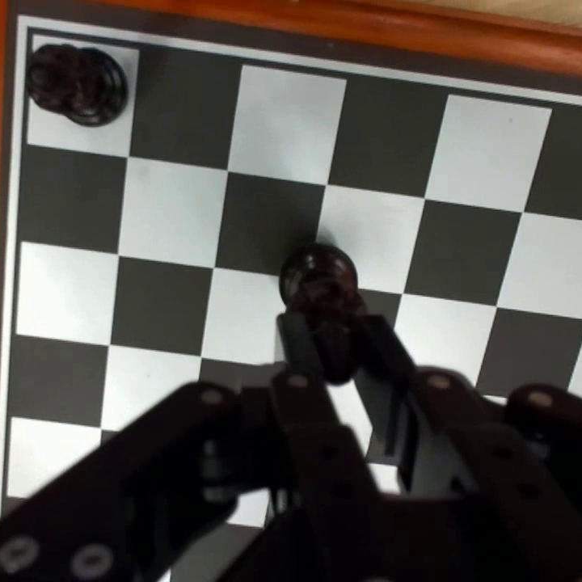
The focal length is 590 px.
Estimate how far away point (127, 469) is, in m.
0.097
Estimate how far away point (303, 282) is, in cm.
19.4
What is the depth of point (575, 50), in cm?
22.6
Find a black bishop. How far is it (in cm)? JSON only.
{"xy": [318, 280], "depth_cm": 19.4}
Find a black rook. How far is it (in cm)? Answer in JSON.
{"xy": [78, 86], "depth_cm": 18.0}
